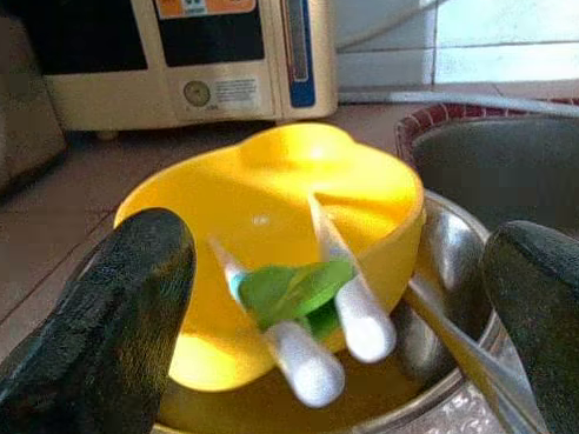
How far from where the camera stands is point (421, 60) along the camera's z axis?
48.1 centimetres

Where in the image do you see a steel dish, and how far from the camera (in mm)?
(453, 285), 180 mm

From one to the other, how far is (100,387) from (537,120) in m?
0.434

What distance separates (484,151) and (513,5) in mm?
149

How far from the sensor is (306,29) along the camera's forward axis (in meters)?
0.331

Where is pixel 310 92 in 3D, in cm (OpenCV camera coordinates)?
(1.5, -9.2, 35.2)

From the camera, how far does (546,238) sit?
0.089m

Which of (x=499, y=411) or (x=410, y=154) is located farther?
(x=410, y=154)

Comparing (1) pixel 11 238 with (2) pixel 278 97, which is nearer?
(1) pixel 11 238

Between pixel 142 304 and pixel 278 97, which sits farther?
pixel 278 97

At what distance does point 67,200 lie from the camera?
1.051ft

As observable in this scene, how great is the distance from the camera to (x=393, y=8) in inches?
18.14

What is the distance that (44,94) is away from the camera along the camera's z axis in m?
0.348

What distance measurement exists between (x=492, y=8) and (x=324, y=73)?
0.719ft

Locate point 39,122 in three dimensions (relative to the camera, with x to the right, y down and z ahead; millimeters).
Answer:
(-175, -66, 344)

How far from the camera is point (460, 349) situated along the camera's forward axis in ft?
0.422

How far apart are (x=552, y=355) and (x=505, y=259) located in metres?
0.023

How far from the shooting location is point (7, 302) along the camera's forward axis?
0.231 metres
